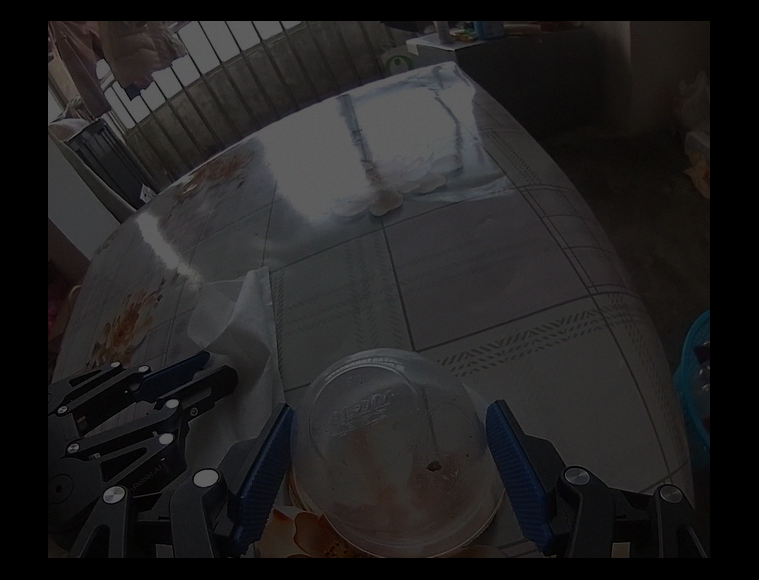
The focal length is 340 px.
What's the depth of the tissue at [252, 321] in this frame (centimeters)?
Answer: Roughly 19.6 cm.
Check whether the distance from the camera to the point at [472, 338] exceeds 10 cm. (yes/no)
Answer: yes
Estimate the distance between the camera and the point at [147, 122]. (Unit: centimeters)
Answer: Roughly 179.6 cm from the viewpoint.
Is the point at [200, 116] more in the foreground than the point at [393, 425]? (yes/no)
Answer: no
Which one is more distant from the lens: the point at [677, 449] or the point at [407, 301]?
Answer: The farther one is the point at [407, 301].
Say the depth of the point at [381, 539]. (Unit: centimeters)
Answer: Somewhere near 10.3 cm.
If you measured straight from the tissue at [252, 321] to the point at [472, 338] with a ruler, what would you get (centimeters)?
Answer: That's roughly 12.7 cm.
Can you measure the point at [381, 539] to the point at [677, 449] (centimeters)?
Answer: Estimated: 13.6 cm.
